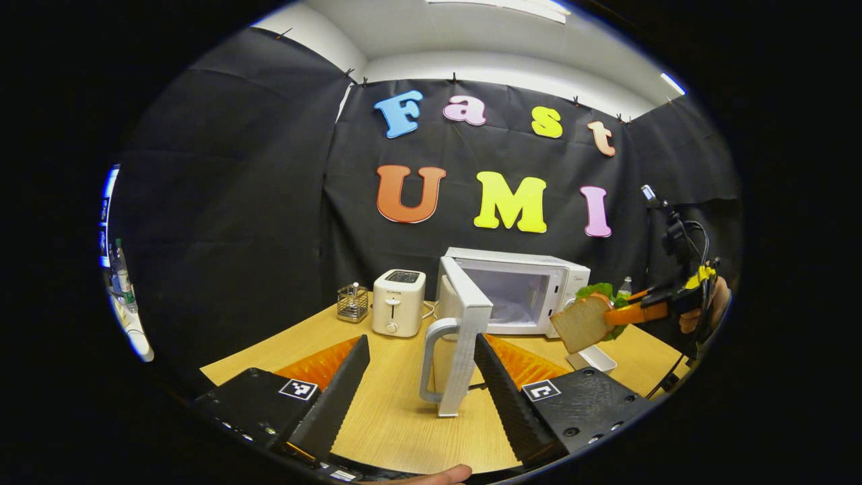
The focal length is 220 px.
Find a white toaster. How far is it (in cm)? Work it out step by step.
Location: (399, 285)
Edges: (373, 301), (423, 304)
Span in the image = √((423 - 373)² + (304 - 301)²) = 50 px
Actual span ≈ 12.3 cm
Distance from the camera = focal length · actual span / span in the image = 220 · 12.3 / 50 = 54.1 cm
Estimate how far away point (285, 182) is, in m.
0.684
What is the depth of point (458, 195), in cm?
89.8
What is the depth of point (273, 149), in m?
0.591
